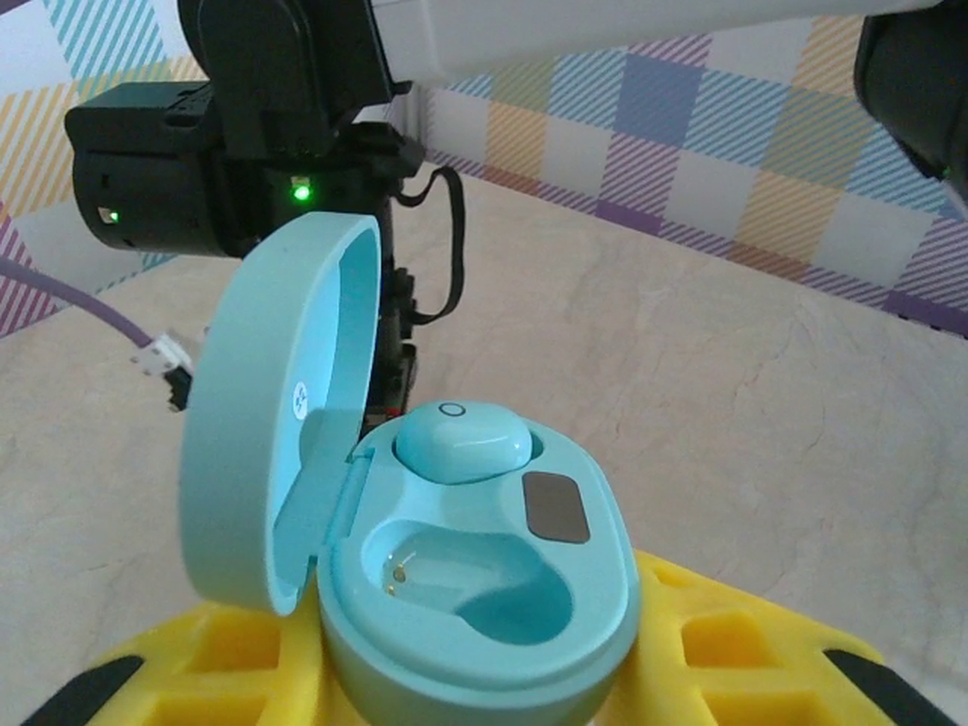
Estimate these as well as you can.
- If the wrist rolled 180 degrees so the camera is upside down, would the lid show up to the left or right of the earbud located at [451, 442]? Return JSON.
- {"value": "right"}
- If the photo were rotated 180 degrees, which side of the earbud located at [451, 442] would the lid be on, right or left? Return JSON.
- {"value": "right"}
- Would a depth camera at this viewpoint give the lid a greater depth reading than the earbud located at [451, 442]? Return JSON.
- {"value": "no"}
